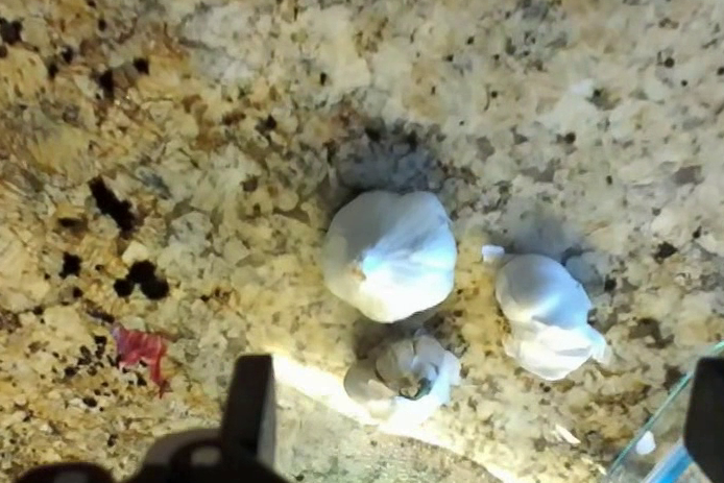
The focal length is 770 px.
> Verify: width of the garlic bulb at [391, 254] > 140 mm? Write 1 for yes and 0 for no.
0
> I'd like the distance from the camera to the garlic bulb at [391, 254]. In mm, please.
About 328 mm.
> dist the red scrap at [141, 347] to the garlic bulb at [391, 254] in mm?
About 157 mm.
